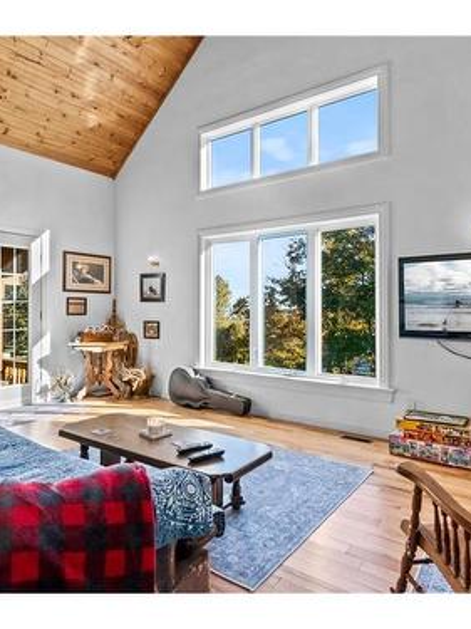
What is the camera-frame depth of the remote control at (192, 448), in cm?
225.2
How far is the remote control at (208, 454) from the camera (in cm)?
214.6
